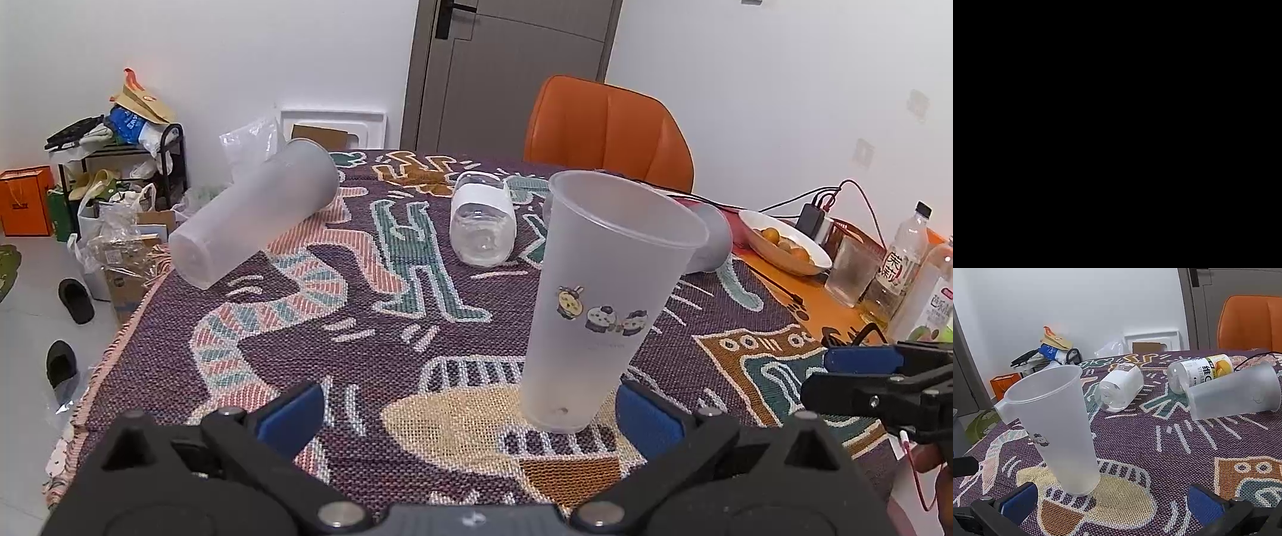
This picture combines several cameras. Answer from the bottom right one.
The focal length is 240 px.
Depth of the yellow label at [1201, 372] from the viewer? 43.2 centimeters
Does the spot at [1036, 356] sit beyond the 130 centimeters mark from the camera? yes
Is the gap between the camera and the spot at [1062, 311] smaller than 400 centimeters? yes
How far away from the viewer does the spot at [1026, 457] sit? 38.6 centimeters
